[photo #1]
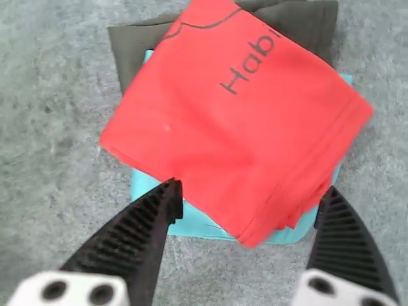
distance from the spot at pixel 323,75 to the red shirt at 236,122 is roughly 66 mm
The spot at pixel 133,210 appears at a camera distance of 105 mm.
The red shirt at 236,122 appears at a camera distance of 192 mm.
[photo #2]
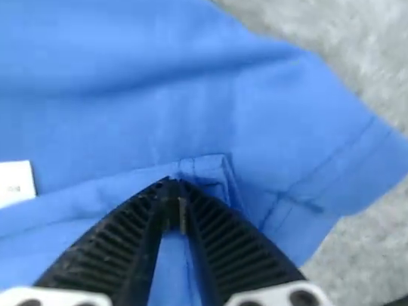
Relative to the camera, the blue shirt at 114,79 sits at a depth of 123 mm.
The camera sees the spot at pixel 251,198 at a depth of 144 mm.
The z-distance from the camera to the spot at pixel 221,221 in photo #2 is 108 mm.
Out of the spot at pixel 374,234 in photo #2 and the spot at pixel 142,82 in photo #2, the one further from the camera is the spot at pixel 374,234 in photo #2.
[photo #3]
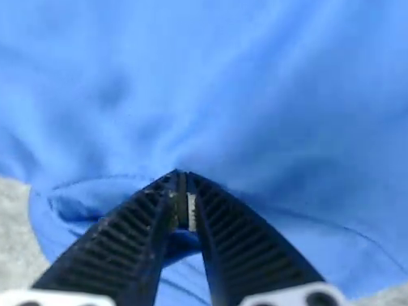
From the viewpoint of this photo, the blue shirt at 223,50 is 103 mm away.
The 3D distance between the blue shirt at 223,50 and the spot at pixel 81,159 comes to 61 mm.
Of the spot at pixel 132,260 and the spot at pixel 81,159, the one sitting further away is the spot at pixel 81,159.
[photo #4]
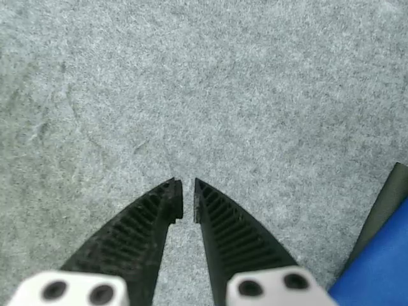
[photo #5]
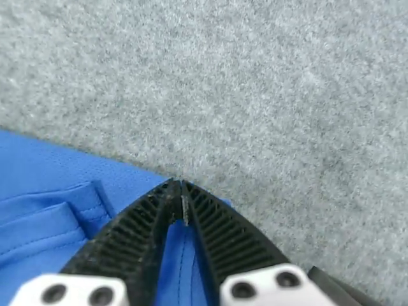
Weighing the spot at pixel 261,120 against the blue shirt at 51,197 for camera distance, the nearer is the blue shirt at 51,197.
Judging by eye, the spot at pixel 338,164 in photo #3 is 118 mm from the camera.
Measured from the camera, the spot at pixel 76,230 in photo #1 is 273 mm away.
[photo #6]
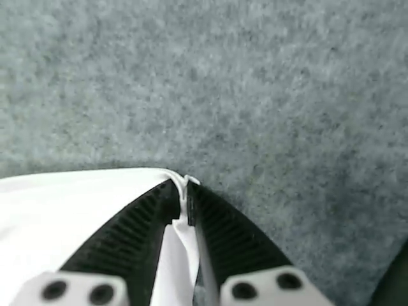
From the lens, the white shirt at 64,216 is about 123 mm away.
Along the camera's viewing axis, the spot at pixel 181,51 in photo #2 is 117 mm out.
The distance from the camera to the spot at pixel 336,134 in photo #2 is 130 mm.
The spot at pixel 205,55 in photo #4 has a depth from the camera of 220 mm.
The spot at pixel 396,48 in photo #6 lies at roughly 100 mm from the camera.
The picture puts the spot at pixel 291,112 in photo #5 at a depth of 180 mm.
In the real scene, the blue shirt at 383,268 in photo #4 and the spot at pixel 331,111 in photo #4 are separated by 115 mm, point to point.
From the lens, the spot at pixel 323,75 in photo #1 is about 194 mm away.
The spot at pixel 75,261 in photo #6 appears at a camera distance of 82 mm.
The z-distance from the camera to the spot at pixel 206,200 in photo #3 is 114 mm.
